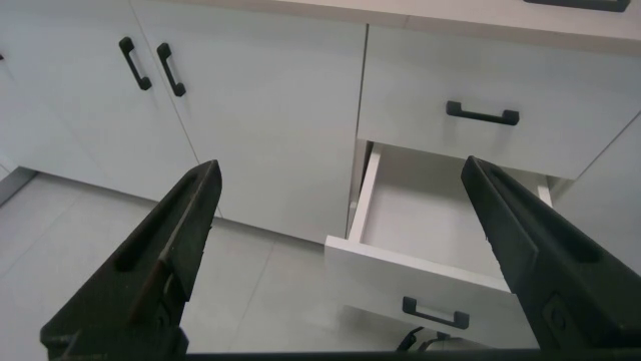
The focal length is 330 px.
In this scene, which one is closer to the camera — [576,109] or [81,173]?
[576,109]

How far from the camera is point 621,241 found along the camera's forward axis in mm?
620

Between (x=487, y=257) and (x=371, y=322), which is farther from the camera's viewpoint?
(x=371, y=322)

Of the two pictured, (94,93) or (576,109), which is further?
(94,93)

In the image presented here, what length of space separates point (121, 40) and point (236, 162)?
12.12 inches

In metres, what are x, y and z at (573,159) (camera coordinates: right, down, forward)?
(0.400, -0.040, 0.513)

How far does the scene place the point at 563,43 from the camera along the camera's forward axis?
38.7cm

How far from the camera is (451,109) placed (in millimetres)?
488

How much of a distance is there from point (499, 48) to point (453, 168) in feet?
1.296

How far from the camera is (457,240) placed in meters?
0.668

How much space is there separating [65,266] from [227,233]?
0.486m

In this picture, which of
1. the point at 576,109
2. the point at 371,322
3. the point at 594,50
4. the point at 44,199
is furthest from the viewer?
the point at 44,199

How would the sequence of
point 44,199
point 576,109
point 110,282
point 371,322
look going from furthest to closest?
point 44,199, point 371,322, point 576,109, point 110,282

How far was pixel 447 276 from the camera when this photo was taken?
1.448 ft

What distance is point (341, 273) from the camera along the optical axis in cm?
51.1

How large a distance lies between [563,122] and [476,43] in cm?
18.1

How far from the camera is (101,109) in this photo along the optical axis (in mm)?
740

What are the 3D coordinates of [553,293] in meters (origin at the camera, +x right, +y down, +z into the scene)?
(0.060, 0.027, 0.084)

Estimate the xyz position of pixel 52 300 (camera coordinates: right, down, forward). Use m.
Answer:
(-0.749, 0.324, 0.947)

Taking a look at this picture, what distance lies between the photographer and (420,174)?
77.1cm

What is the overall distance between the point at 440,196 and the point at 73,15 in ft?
2.543

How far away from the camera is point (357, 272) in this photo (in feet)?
1.626

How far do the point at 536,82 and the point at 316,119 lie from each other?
1.090ft
